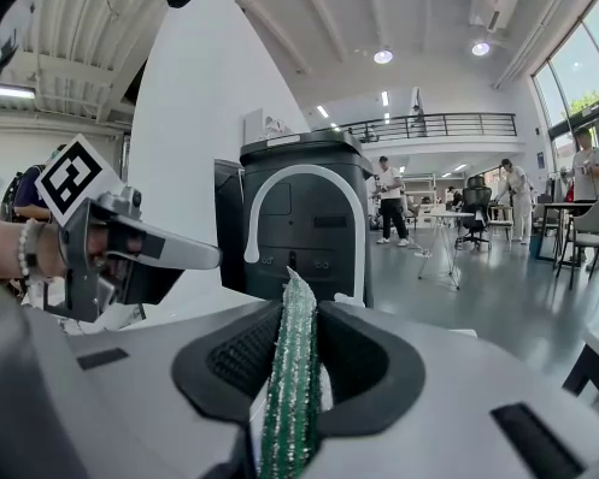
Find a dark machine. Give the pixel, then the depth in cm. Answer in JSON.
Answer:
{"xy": [310, 210], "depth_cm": 65.5}

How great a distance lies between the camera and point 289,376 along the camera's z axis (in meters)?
0.075

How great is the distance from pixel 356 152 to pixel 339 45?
5.532 meters

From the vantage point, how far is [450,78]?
3.012m

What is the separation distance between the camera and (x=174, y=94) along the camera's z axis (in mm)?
377

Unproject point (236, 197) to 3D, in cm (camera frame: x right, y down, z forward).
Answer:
(-36.6, -23.6, 100.4)

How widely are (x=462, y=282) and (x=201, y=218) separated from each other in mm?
2249

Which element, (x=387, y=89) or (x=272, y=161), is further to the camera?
(x=387, y=89)

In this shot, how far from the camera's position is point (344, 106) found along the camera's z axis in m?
4.629

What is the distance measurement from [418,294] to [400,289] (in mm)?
183

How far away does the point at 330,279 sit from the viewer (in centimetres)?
67.9

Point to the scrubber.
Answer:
(289, 395)

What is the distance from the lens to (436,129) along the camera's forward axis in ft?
13.092

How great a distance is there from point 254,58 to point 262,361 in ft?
10.405

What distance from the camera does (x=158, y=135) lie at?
37.3cm

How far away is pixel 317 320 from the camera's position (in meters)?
0.104

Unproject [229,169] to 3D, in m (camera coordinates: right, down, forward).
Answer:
(-0.414, -0.405, 0.972)

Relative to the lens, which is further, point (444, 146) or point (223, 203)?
point (444, 146)

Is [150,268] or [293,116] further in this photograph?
[293,116]
